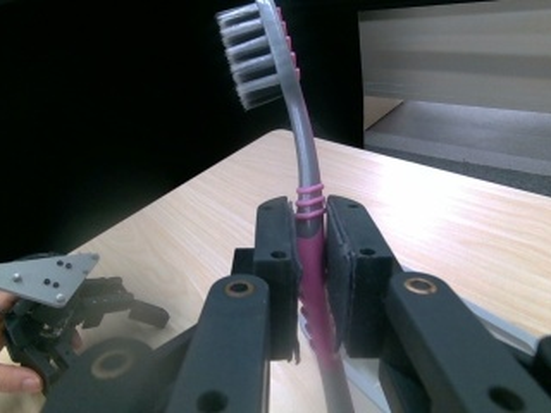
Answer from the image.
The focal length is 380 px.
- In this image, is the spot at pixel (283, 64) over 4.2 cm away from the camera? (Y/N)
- Y.
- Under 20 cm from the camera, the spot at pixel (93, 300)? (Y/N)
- N.
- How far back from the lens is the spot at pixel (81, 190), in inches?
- I'd say 41.1 in.
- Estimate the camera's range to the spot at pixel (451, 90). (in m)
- It's about 1.509 m away.
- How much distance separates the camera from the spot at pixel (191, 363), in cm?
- Somewhere near 5.2 cm.
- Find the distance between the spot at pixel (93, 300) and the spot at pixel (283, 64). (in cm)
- Straight line: 34.4 cm.
